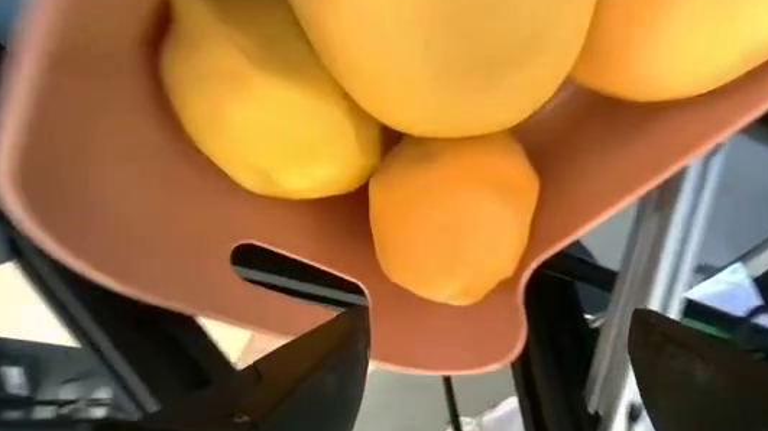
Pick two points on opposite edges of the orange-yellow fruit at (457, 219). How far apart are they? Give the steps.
Physical size ≈ 4.9 cm
Edge pixels: (370, 224), (531, 216)
Size in pixels = √((531 - 370)² + (224 - 216)²) = 161 px
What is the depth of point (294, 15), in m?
0.108
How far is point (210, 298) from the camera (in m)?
0.131
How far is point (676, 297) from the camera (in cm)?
18.1
